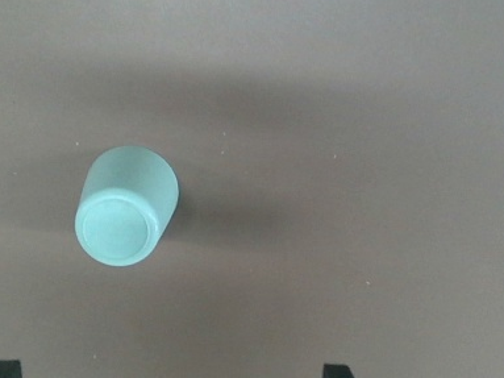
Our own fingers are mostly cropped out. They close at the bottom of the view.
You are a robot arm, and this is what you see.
Prompt: Please report the left/right offset of the mint cup at pixel (126, 206) from the gripper. Use centimetres. A rough figure will do. Spell it out.
Response: Left by four centimetres.

Prompt: in the cam frame, jaws up or down toward the mint cup at pixel (126, 206)
Response: Up.

Prompt: What advance is still needed to bring the fingertips level with the mint cup at pixel (126, 206) in centimetres? A rough figure will do. Spell it out.
Response: Seventeen centimetres.

